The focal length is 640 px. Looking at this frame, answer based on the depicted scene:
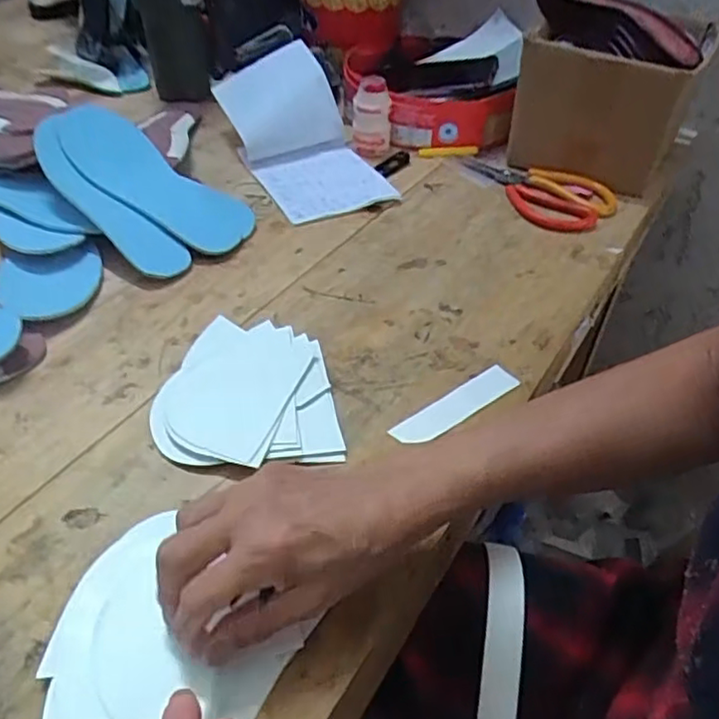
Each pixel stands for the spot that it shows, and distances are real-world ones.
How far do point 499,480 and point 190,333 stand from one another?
0.305 meters

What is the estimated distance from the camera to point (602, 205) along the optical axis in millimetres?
698

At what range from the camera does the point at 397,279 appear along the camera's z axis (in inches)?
23.75

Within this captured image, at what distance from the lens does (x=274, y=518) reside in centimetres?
31.7

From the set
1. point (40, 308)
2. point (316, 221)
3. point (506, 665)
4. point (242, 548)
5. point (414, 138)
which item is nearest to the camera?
point (242, 548)

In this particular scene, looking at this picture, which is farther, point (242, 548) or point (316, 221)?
point (316, 221)

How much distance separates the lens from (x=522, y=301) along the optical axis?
0.584 metres

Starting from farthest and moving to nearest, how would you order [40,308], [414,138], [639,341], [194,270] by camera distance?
[639,341], [414,138], [194,270], [40,308]

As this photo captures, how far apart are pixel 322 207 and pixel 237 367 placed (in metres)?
0.260

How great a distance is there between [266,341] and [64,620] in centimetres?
24.9

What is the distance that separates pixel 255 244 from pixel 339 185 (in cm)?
13.6

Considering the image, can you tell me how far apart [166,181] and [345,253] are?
0.617 ft

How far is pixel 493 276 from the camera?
611 millimetres

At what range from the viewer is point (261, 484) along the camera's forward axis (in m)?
0.338

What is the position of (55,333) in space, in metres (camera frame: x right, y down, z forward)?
(-0.252, -0.022, 0.531)

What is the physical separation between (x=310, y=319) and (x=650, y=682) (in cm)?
35.5

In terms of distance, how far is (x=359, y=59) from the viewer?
34.82 inches

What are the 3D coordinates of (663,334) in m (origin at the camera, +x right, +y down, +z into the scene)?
(0.479, -0.040, 1.013)

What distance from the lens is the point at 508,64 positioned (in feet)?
2.987

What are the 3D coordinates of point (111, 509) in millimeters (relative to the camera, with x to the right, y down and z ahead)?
(-160, 97, 414)

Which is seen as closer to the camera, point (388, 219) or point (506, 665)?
point (506, 665)

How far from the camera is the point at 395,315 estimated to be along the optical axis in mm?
560

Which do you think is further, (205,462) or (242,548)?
(205,462)
